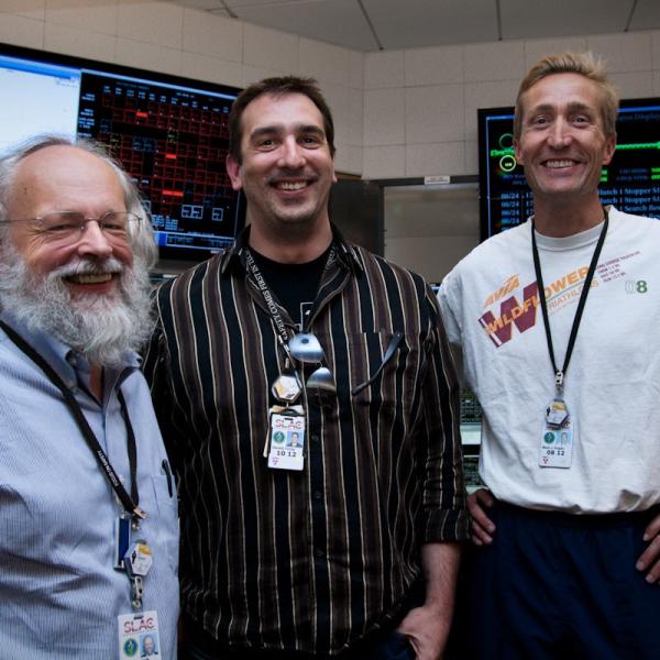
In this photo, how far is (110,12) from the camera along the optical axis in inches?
136

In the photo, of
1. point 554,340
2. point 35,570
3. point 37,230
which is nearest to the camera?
point 35,570

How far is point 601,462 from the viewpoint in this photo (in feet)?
4.84

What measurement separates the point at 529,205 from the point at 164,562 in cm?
274

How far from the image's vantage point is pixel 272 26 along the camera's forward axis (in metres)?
3.77

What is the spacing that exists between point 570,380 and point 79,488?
1.00 meters

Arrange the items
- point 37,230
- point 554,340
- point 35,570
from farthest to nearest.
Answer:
1. point 554,340
2. point 37,230
3. point 35,570

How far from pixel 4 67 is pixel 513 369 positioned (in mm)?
2460

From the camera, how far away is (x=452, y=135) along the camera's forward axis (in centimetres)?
387

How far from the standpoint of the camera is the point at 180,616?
4.96ft

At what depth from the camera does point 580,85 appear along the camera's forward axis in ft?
5.48

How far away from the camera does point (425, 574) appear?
157 centimetres

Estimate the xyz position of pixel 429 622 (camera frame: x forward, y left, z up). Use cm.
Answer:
(146, -20, -58)

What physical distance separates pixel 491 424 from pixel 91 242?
36.5 inches

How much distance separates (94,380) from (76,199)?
34 centimetres

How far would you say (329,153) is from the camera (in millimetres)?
1681

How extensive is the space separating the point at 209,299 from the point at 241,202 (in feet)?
6.09

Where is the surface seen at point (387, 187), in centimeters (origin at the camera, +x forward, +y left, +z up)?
(395, -31, 77)

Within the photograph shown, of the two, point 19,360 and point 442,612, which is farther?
point 442,612

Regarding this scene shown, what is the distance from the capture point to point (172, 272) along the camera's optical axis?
337 centimetres

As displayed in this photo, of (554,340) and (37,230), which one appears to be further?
(554,340)

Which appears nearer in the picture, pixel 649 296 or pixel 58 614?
pixel 58 614

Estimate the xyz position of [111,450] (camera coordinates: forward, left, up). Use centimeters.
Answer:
(128, 38, -21)
